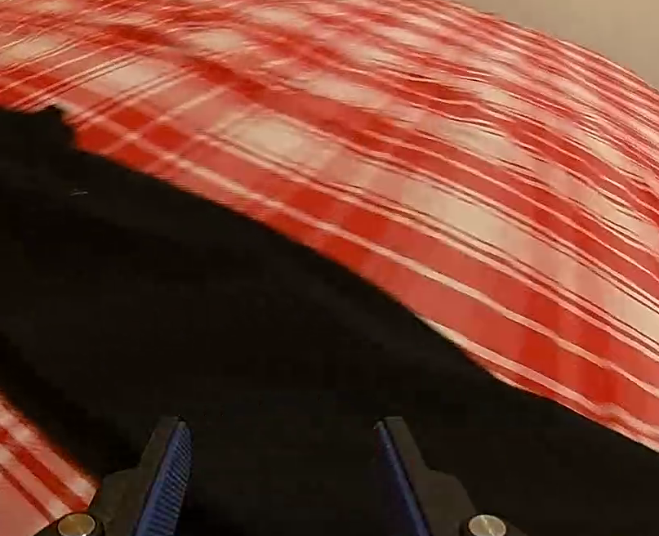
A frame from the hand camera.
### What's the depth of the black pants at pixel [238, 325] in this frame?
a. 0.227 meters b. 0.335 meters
a

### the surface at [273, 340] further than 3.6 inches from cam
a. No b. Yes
b

